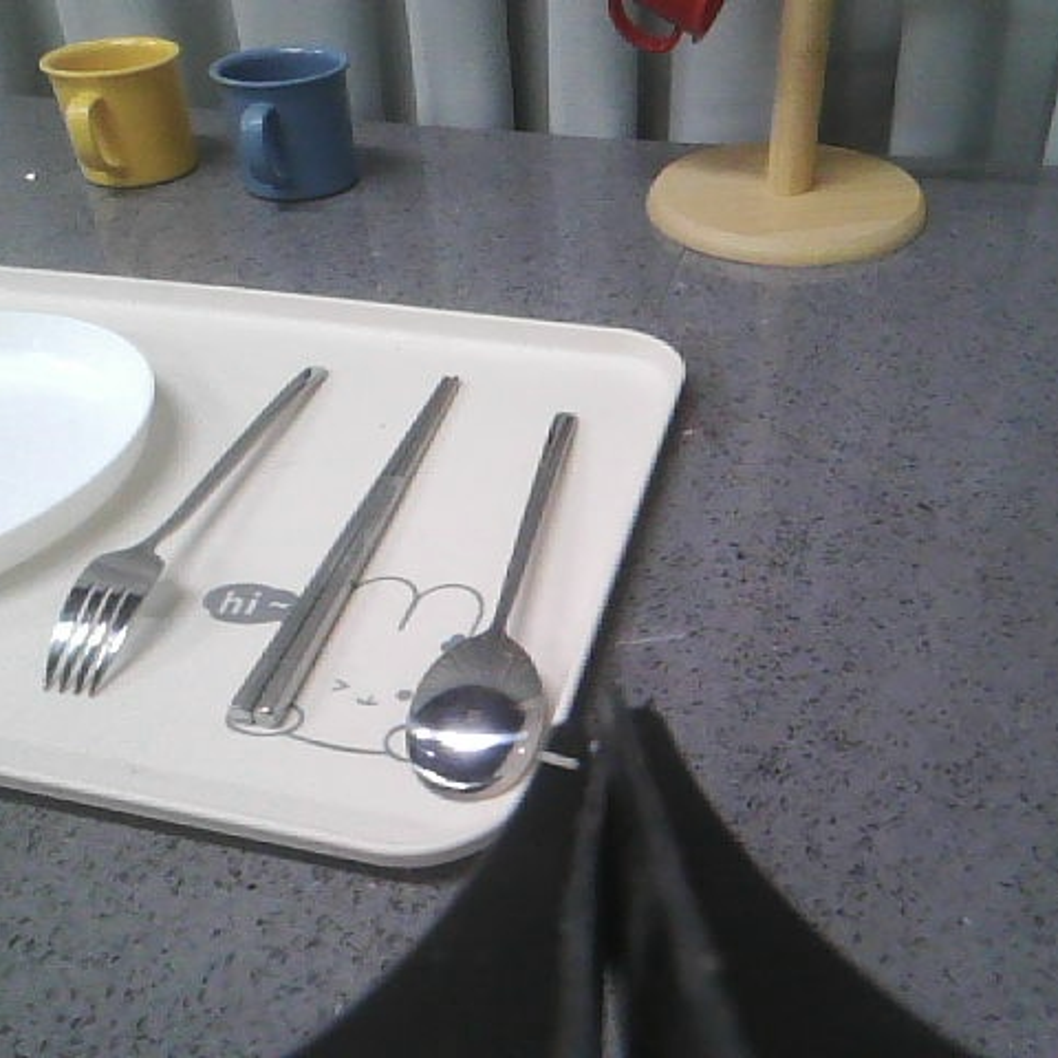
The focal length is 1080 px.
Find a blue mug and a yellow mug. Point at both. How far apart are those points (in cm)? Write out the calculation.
Blue mug: at (285, 93), depth ≈ 57.9 cm
Yellow mug: at (120, 93), depth ≈ 60.4 cm
Gap in the image plane ≈ 9.8 cm
Depth gap = 60.4 - 57.9 = 2.5 cm
Straight-line distance = √(gap in the image plane² + depth gap²) = √(9.8² + 2.5²) = 10.1 cm
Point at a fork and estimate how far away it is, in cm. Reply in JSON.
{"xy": [115, 583], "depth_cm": 33.4}
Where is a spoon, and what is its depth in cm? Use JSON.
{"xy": [477, 717], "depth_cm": 29.8}
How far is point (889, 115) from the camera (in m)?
0.672
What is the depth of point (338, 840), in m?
0.262
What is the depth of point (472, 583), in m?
0.354
